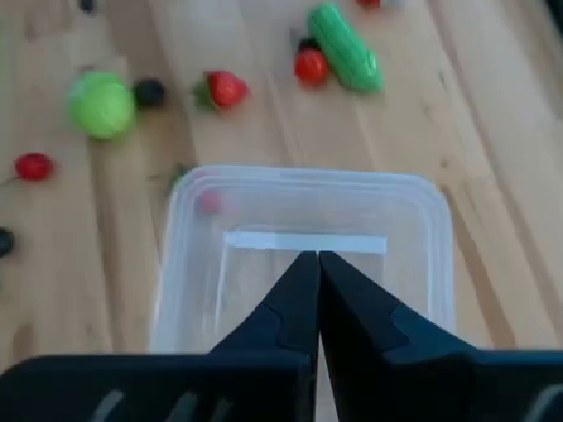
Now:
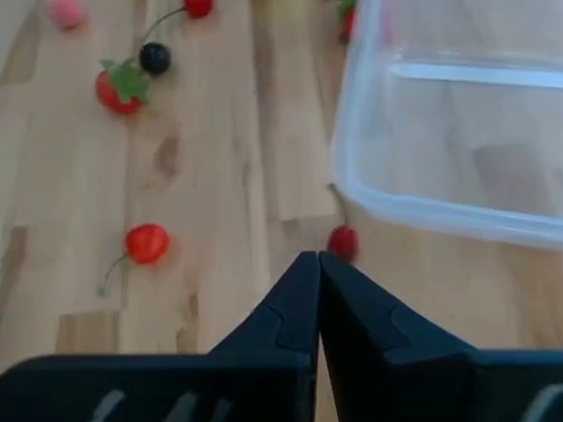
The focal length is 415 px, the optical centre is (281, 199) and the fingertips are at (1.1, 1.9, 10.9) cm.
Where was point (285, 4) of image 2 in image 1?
[125, 159]
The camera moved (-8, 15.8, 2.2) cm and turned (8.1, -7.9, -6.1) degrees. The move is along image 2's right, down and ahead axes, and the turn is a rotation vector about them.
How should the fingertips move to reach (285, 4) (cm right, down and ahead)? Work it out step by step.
Match in image 1: (125, 159)
Lens distortion: small
With the camera's turn undone = (125, 159) rotated by (-8.1, 7.9, 6.1) degrees = (190, 206)
Disparity in y = 206 − 4 = 202 px
Pixels from centre = 206 − 199 = 7 px
Depth = (focal length × move down − pixels from centre × move ahead) / disparity = (415 × 15.8 − 7 × 2.2) / 202 = (6557 − 15.4) / 202 = 6541.6 / 202 = 32.4 cm
Right of the camera ≈ 0.4 cm
Down from the camera ≈ -15.4 cm
Offset = (right, down, depth) − fingertips = (0.4, -15.4, 32.4) − (1.1, 1.9, 10.9) = (-0.7, -17.3, 21.5) cm
Between the fingers? no
